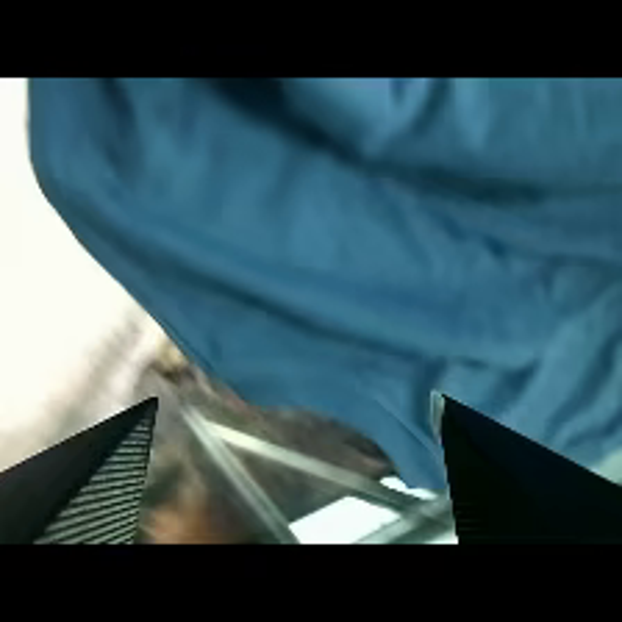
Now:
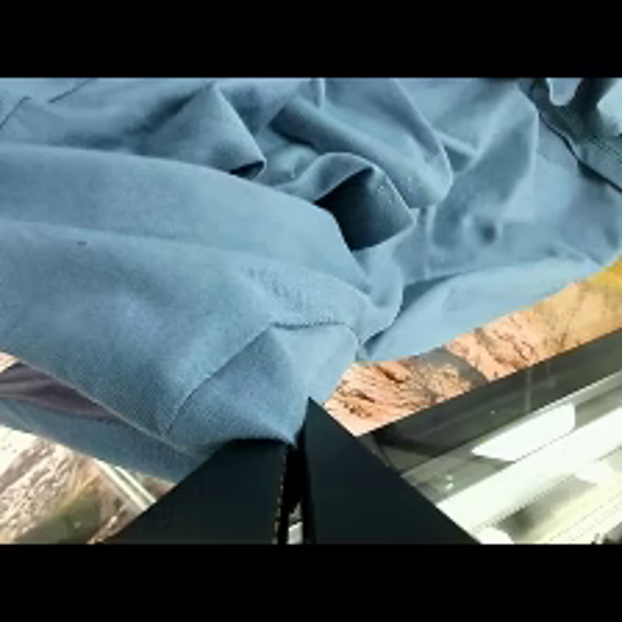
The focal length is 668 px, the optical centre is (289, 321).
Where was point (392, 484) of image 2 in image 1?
on the gripper
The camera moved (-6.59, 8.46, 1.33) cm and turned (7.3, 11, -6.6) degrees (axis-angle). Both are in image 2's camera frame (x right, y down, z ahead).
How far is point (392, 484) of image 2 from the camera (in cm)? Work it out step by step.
Match in image 1: it moves with the camera, so can't triangulate
Depth by eye ≈ 12.3 cm
